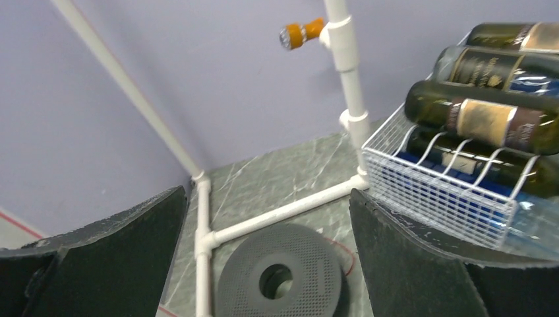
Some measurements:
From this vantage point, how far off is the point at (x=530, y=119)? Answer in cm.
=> 34.8 cm
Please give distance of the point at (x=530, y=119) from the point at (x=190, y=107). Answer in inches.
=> 24.8 in
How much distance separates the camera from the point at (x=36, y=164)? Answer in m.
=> 0.415 m
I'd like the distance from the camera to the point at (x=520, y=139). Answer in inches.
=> 14.1 in
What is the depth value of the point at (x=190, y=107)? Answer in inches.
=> 27.0 in
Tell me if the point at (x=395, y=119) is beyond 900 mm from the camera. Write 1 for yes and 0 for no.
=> 0
